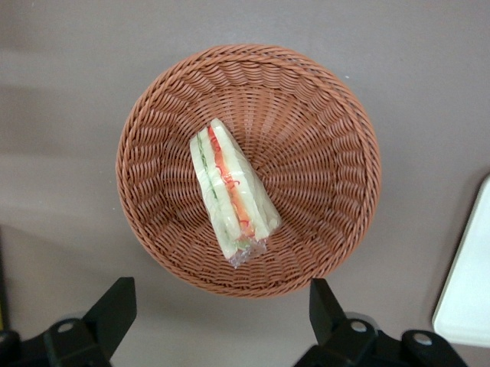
**Question:** Considering the location of the round reddish-brown wicker basket @ column 321, row 115, what displacement along the camera's left/right, up/down and forward/back would the cream tray @ column 471, row 290 need to reach it?
**Answer:** left by 22.9 cm / up by 22.7 cm / back by 7.7 cm

**Question:** Looking at this image, is the sandwich @ column 229, row 191 placed to the right or the left of the round reddish-brown wicker basket @ column 321, row 115?
**Answer:** left

**Question:** Which direction in the image, down or up, should the sandwich @ column 229, row 191 be moved toward the cream tray @ column 471, row 290?
**Answer:** down

